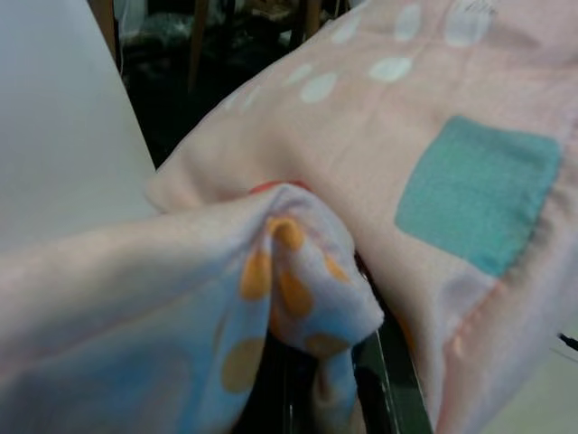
Prompt: Tell me the distance between the camera and pixel <529, 134>. In mm, please.
Response: 97 millimeters

Prompt: As seen in the photo, which lies farther from the camera: pixel <333, 293> or pixel <429, 117>?
Response: pixel <429, 117>

Prompt: Compare the depth of pixel <403, 122> and pixel <5, 317>; which is closer to the camera?
Response: pixel <5, 317>

